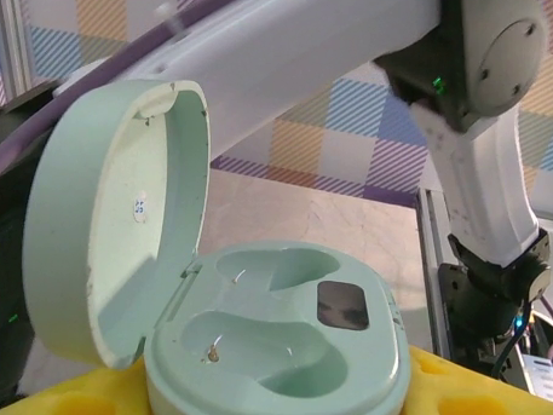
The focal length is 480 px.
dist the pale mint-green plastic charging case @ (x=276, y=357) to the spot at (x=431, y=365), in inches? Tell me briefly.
About 1.1 inches apart.
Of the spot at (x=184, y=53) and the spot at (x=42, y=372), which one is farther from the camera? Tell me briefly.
The spot at (x=42, y=372), I'd say.
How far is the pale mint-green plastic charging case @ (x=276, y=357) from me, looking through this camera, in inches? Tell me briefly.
About 2.8 inches from the camera.
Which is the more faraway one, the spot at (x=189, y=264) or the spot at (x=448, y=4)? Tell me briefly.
That would be the spot at (x=448, y=4).
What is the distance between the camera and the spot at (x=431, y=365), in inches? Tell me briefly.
3.1 inches or so.
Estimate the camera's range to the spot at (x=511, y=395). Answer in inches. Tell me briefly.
It's roughly 2.7 inches from the lens.
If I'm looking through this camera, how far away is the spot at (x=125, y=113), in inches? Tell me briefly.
Its depth is about 2.5 inches.
